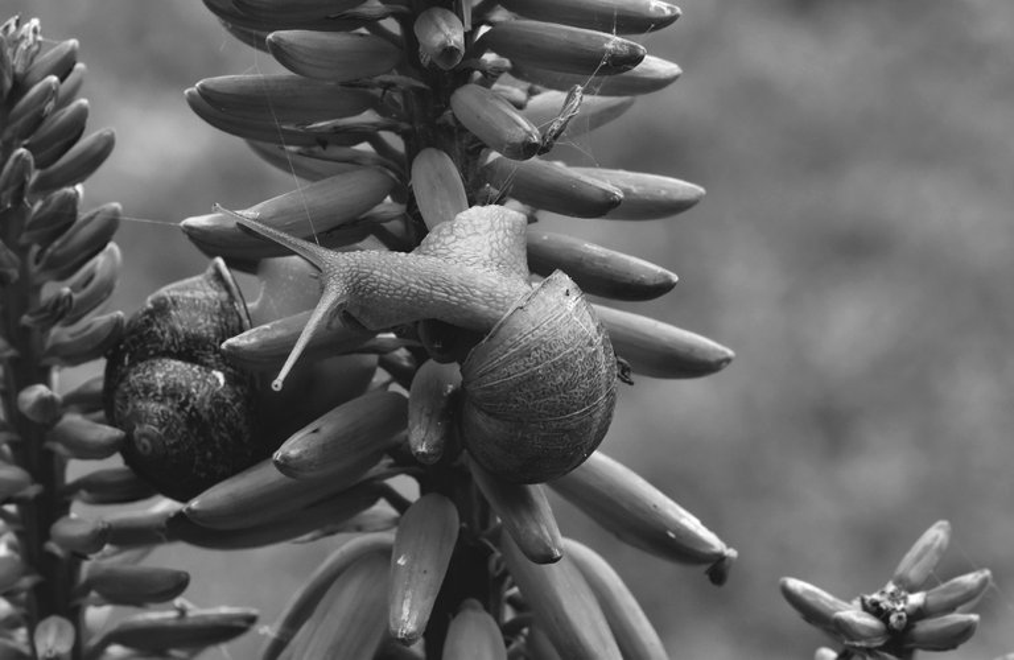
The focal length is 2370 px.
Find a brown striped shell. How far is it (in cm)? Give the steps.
Pixel: (185, 386)
Endpoints: (180, 499), (190, 277)
Size in the image = sqrt((190 - 180)**2 + (499 - 277)**2) = 222 px
Physical size ~ 3.2 cm
Depth = focal length * physical size / size in the image = 2370 * 3.2 / 222 = 34.2 cm
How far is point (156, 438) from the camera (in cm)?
33.8
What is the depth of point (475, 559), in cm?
35.2
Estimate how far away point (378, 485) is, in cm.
35.5
